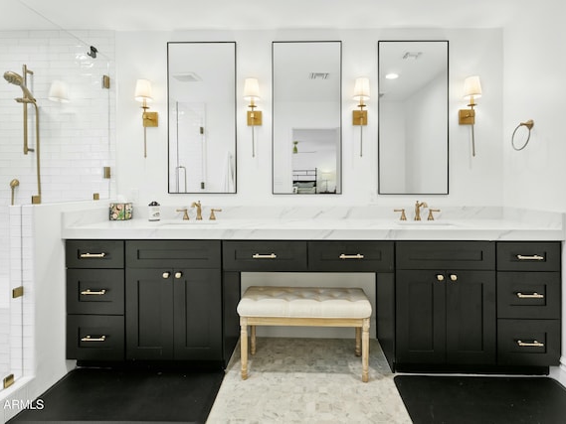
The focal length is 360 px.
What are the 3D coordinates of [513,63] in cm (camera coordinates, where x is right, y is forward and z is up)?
(166, 255, 107)

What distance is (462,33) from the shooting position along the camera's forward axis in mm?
2710

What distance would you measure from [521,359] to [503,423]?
0.51 meters

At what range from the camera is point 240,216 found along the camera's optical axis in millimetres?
2814

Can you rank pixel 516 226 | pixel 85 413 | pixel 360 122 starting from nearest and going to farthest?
pixel 85 413 → pixel 516 226 → pixel 360 122

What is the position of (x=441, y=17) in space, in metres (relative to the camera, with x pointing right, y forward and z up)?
(1.14, 2.57, 1.40)

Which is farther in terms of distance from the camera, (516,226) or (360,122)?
(360,122)

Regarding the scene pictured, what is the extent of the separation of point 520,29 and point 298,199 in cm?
195

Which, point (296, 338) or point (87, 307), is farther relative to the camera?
point (296, 338)

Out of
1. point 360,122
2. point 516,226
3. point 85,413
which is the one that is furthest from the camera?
point 360,122

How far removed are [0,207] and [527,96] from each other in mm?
3402

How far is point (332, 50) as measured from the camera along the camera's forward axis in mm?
2739

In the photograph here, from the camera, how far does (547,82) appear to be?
216 centimetres

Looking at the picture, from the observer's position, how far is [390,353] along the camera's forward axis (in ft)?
7.29

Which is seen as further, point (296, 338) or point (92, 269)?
point (296, 338)

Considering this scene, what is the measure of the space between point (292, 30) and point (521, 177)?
6.51ft

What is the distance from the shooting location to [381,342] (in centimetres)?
254

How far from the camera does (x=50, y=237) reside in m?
2.09

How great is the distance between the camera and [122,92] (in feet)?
9.36

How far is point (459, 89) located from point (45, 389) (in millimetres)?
3370

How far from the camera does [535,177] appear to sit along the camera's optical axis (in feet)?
7.59

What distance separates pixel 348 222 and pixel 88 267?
1698 millimetres

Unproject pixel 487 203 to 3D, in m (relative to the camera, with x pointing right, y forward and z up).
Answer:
(1.57, 2.73, 0.07)
